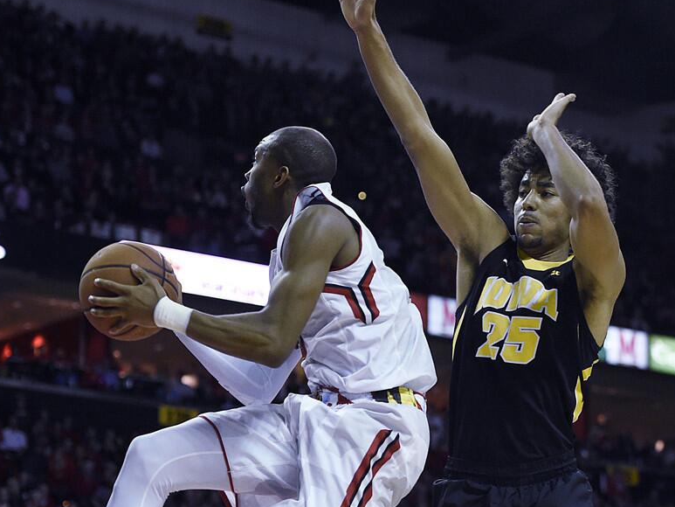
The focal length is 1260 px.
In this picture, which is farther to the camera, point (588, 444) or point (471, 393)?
point (588, 444)

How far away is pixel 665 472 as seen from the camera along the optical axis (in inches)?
904

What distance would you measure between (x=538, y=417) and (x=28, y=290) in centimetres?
1848

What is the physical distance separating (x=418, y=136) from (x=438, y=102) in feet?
78.9

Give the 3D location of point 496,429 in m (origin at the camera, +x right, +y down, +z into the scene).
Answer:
(0.50, 0.55, 3.96)

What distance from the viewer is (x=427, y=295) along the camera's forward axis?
67.9ft

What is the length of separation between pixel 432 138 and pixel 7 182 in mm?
14246

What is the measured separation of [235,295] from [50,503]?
15.8ft

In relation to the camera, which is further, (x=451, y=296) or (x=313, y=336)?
(x=451, y=296)

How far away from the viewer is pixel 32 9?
2220 centimetres

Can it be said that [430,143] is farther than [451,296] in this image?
No

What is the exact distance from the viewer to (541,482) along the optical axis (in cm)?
389

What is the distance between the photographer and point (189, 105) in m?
22.3

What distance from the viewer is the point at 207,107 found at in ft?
74.1

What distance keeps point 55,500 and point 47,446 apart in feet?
3.71

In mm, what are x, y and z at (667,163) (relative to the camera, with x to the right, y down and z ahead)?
(7500, -2053, 28495)

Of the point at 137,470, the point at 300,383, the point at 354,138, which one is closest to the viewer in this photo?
the point at 137,470

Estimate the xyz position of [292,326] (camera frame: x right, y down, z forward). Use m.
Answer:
(-0.14, 0.23, 3.90)

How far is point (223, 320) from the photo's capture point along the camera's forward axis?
384cm

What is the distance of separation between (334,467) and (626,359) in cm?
1911

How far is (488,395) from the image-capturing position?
3.99m

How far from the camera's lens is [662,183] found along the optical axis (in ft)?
91.5

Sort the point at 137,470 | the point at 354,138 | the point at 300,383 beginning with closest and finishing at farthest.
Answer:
the point at 137,470 → the point at 300,383 → the point at 354,138
